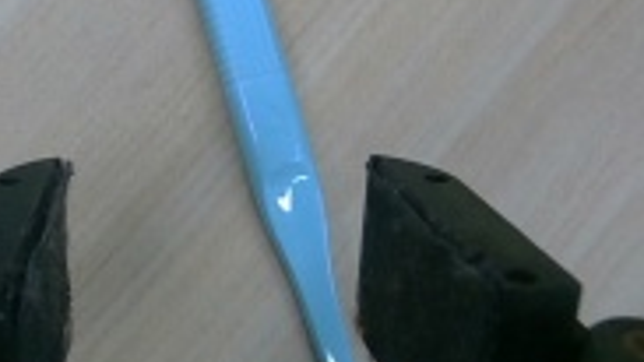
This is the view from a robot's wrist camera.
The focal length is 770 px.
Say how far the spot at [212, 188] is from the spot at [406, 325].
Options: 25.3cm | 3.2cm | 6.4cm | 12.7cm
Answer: 6.4cm
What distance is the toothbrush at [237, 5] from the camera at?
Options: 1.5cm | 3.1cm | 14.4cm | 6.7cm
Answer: 14.4cm
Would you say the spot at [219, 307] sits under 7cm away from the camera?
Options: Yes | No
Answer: No
